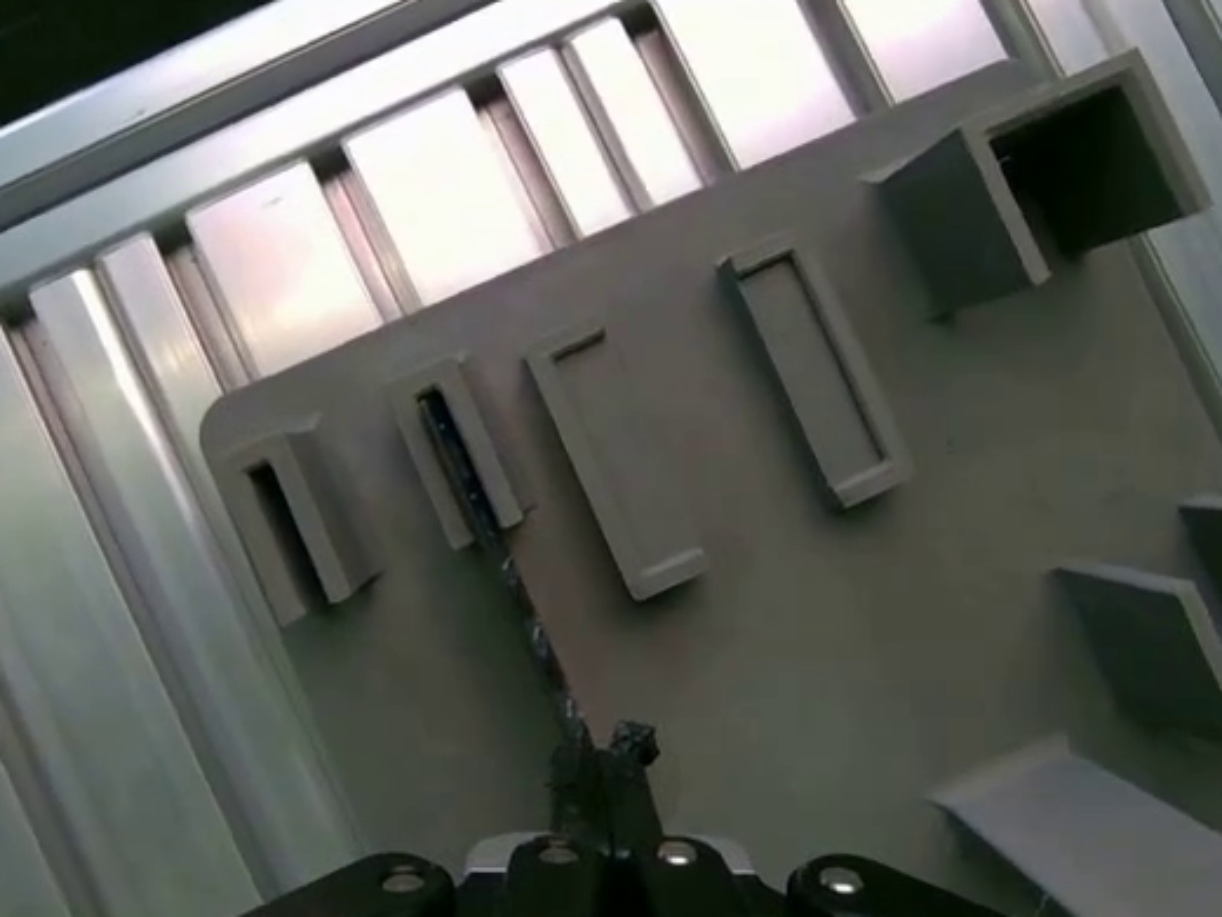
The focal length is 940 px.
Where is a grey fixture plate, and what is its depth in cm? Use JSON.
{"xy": [854, 654], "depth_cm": 20.3}
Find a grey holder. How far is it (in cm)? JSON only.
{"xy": [1079, 165], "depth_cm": 19.0}
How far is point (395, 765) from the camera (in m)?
0.201
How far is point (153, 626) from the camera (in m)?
0.207
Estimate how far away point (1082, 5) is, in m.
0.216
